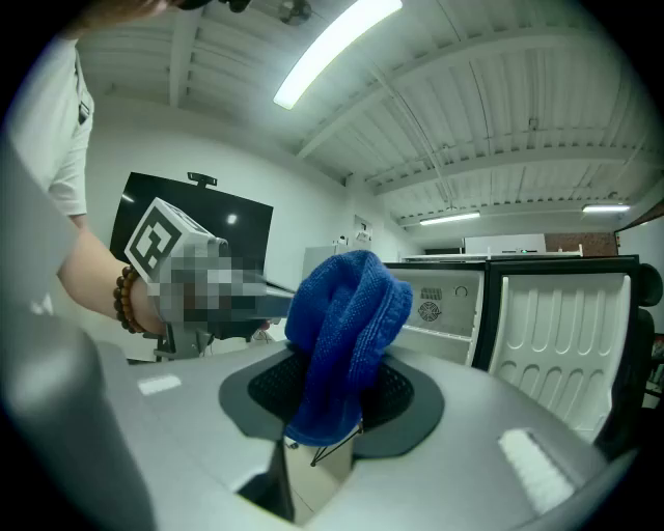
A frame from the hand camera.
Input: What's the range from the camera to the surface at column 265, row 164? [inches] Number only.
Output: 64.7
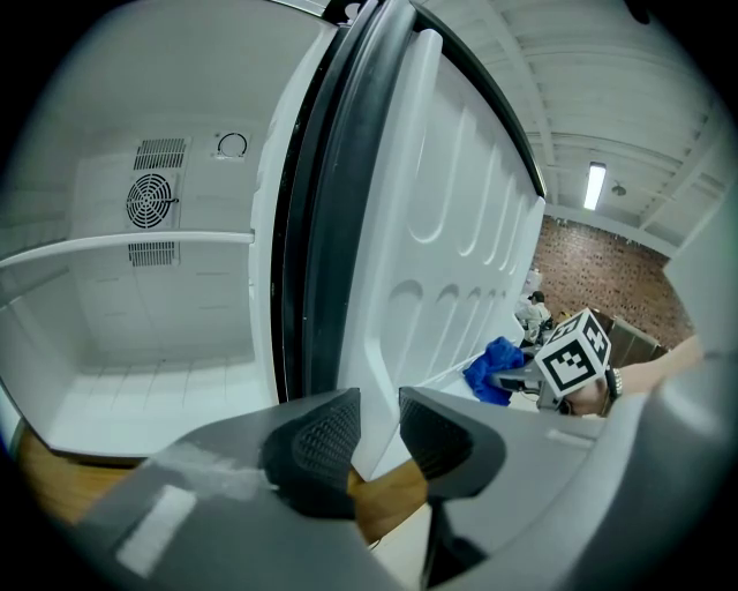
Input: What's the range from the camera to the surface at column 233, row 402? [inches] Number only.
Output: 7.1
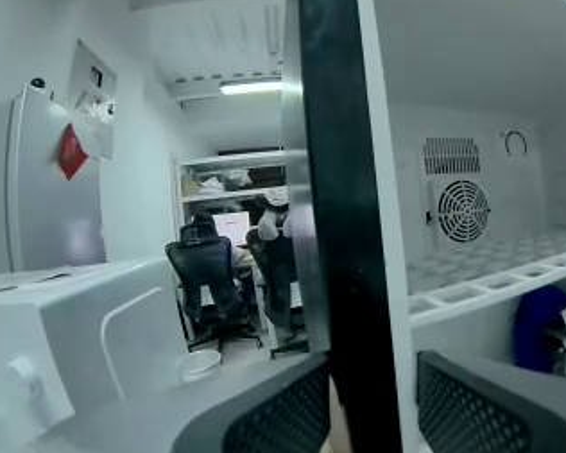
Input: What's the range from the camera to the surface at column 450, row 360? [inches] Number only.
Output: 2.8
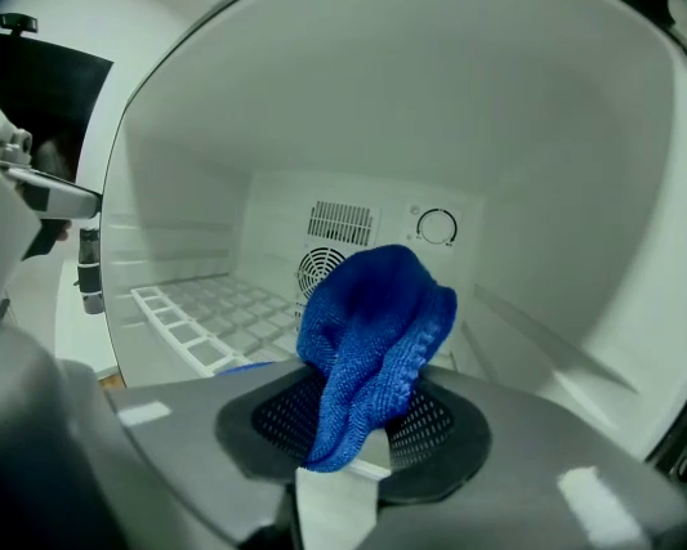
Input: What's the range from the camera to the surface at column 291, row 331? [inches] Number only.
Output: 8.1
